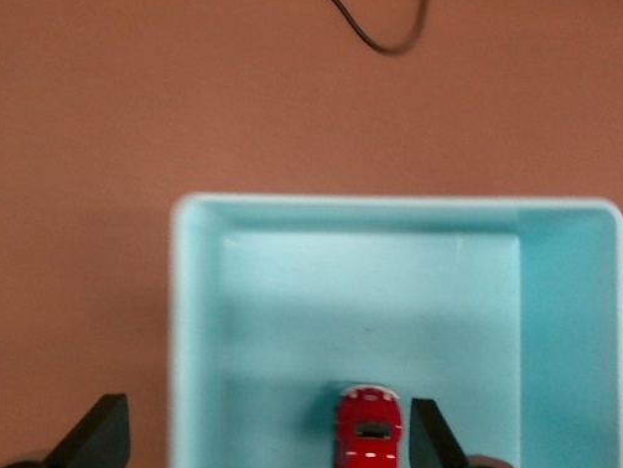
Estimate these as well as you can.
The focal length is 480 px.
Camera distance of the surface at (296, 143), in meters?
=> 0.355
Camera distance of the surface at (603, 181), in meters?
=> 0.364
Camera distance of the surface at (6, 175), in meters?
=> 0.345
Camera distance of the surface at (561, 253), in meters?
=> 0.311
Camera distance of the surface at (118, 79), in meters?
=> 0.352
Camera distance of the surface at (574, 140), in meters?
=> 0.364
For this image, is the surface at (325, 58) less than 0.6 m away from the camera? Yes or no?
=> Yes
